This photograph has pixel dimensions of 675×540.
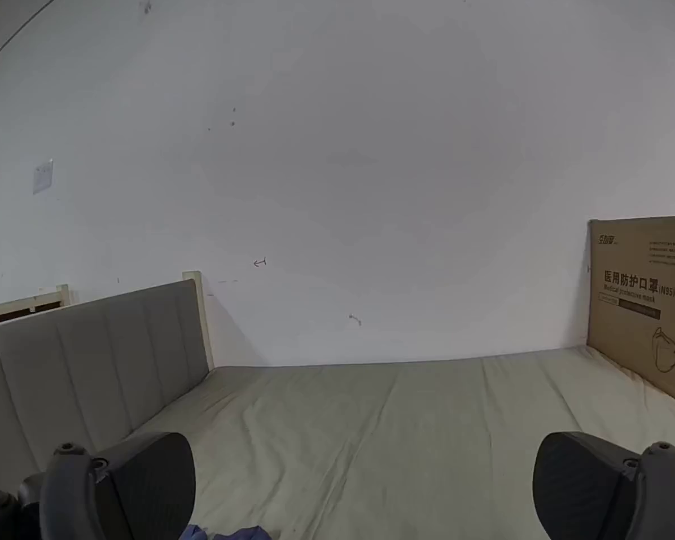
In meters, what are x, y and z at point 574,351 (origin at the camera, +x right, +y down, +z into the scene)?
(0.880, 0.295, 0.950)

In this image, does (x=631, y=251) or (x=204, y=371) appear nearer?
(x=631, y=251)

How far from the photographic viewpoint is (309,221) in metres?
1.113

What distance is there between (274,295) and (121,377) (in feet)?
1.975

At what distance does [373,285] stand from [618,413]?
0.848 metres

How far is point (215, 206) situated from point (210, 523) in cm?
104.0

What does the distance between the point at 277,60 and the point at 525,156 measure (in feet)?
3.256

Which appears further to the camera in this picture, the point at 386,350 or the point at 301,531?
the point at 386,350

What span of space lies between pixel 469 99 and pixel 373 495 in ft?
3.940

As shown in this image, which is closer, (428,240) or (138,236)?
(428,240)

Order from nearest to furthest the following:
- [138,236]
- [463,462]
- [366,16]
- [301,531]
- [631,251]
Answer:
1. [301,531]
2. [463,462]
3. [631,251]
4. [366,16]
5. [138,236]

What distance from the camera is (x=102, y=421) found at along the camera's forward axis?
586mm

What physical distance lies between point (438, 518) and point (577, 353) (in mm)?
901

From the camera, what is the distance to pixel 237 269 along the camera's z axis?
1166mm

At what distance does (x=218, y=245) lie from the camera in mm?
1171

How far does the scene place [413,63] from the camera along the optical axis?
39.44 inches

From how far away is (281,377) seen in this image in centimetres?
105.0

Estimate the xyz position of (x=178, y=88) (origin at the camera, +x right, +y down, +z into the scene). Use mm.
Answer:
(-697, -784, 1148)

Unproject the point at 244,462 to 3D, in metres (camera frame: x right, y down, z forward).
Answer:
(-0.201, 0.395, 0.570)

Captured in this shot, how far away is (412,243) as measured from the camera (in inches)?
42.00

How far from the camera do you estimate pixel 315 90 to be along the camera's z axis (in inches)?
42.05

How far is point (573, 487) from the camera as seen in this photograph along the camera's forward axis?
0.055 m

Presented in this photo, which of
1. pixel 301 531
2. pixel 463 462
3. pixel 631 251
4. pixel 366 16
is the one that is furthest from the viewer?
pixel 366 16
